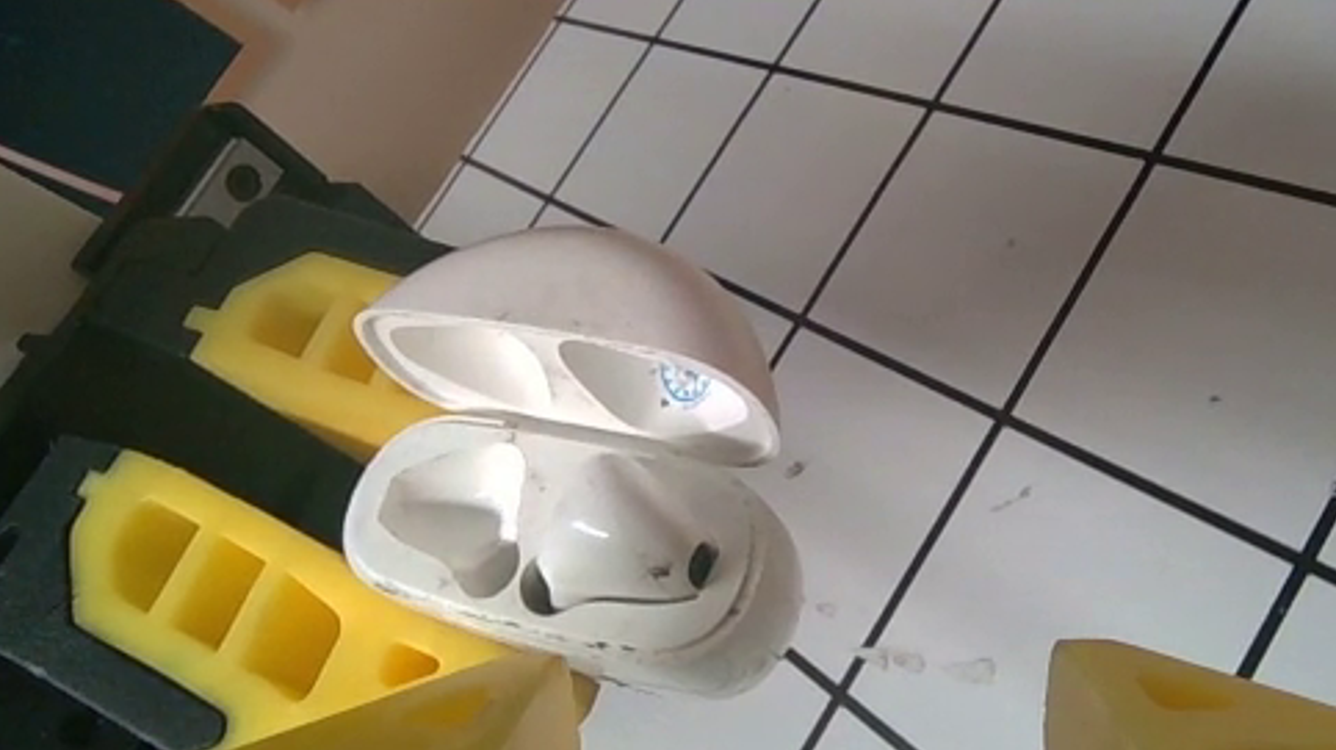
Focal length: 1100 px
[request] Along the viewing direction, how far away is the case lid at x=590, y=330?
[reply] I'd say 0.101 m.
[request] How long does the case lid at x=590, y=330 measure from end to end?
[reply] About 0.039 m.
